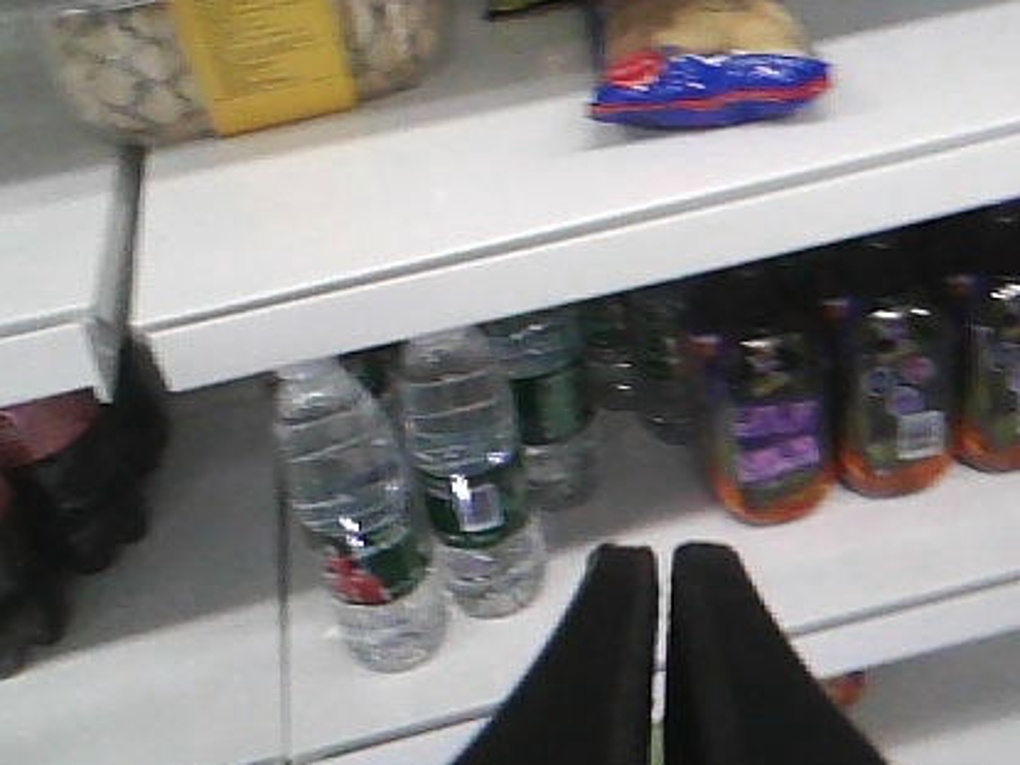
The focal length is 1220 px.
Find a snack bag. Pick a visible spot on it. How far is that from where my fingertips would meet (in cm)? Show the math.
Where the fingertips would meet: at (666, 636), depth ≈ 12.0 cm
Snack bag: at (701, 43), depth ≈ 57.1 cm
Forward = object depth - fingertip depth = 57.1 - 12.0 = 45.1 cm
Right of the fingertips ≈ 1.7 cm
Down from the fingertips ≈ -16.6 cm
Straight-line distance = √(forward² + right² + down²) = √(45.1² + 1.7² + (-16.6)²) = 48.1 cm
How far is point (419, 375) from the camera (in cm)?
60.3
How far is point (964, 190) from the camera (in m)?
0.542
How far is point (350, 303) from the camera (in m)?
0.497
